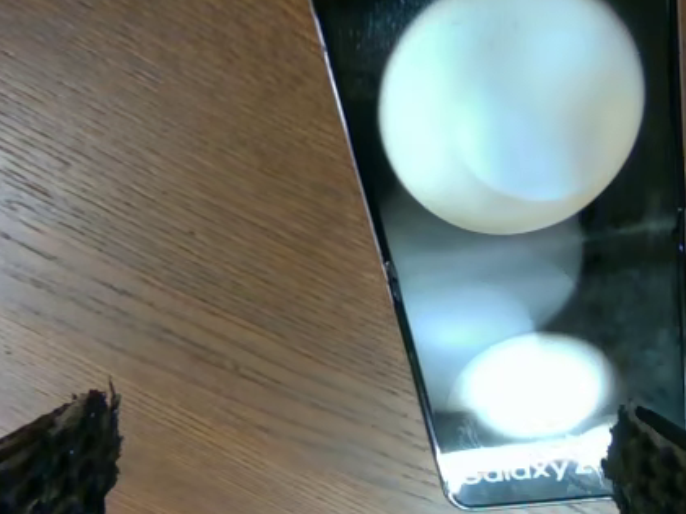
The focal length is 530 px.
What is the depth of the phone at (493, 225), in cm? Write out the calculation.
True size ≈ 7.3 cm
Opposite edges: (374, 229), (683, 220)
Apparent size = sqrt((683 - 374)^2 + (229 - 220)^2) = 309 px
Depth = focal length * true size / apparent size = 530 * 7.3 / 309 = 12.5 cm
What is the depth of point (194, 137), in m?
0.136
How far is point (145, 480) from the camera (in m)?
0.187
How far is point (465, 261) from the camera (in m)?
0.132
